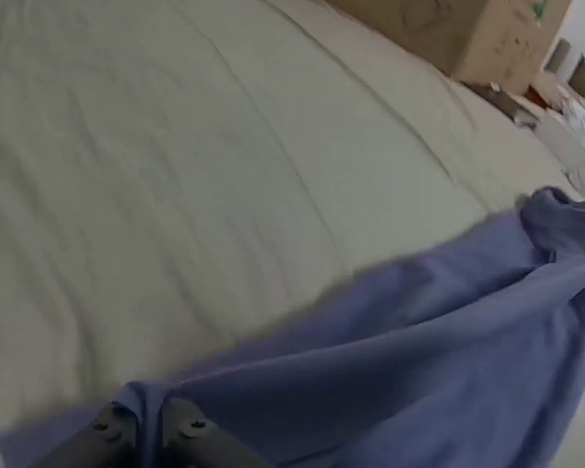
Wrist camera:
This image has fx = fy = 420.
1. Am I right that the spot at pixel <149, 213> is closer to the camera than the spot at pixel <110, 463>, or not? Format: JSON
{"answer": false}
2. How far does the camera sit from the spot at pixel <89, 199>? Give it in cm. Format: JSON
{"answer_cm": 25.5}
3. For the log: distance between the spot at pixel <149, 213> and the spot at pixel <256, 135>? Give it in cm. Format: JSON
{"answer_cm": 15.6}
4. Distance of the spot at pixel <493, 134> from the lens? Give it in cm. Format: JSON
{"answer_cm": 71.4}
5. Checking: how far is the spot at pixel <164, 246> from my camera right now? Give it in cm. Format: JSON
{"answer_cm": 25.4}
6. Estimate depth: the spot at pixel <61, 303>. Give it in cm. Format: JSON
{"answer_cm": 19.7}
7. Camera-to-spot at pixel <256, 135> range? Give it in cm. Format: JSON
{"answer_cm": 38.8}
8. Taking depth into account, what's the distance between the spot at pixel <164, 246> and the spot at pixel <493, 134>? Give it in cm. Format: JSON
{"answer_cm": 66.8}
